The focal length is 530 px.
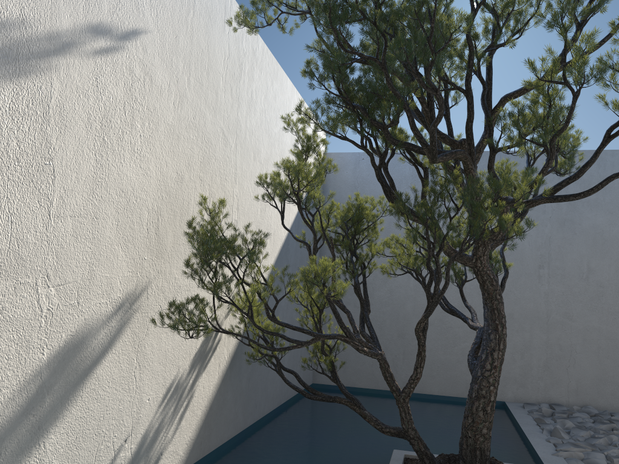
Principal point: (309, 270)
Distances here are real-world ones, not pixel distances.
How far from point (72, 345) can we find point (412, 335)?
177 inches

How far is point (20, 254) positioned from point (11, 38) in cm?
72

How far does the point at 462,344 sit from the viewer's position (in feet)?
19.5

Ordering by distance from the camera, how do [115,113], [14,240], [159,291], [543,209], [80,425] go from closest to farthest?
[14,240], [80,425], [115,113], [159,291], [543,209]

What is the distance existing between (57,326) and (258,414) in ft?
8.59

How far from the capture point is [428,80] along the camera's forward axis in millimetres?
2159

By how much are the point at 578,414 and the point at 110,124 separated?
4.95 metres

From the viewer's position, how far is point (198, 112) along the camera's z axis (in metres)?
3.11

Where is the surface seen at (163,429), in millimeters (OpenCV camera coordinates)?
(-784, 855, 2872)

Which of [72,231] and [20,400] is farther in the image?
[72,231]

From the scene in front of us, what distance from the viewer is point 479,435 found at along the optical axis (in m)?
3.00

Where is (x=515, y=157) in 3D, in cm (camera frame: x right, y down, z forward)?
(227, -125, 590)

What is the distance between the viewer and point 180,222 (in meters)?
2.96

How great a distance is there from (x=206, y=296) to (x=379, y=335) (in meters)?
3.23

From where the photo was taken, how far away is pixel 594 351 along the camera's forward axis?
562cm

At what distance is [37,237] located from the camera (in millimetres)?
1919

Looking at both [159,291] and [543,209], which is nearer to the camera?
[159,291]

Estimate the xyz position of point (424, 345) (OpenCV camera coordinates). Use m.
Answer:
(0.66, 0.43, 3.06)

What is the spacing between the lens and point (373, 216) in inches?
149

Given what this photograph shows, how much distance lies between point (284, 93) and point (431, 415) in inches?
130

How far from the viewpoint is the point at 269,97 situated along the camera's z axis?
171 inches

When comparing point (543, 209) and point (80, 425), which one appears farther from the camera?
point (543, 209)

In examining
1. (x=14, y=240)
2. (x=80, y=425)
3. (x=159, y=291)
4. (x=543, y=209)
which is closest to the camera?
(x=14, y=240)
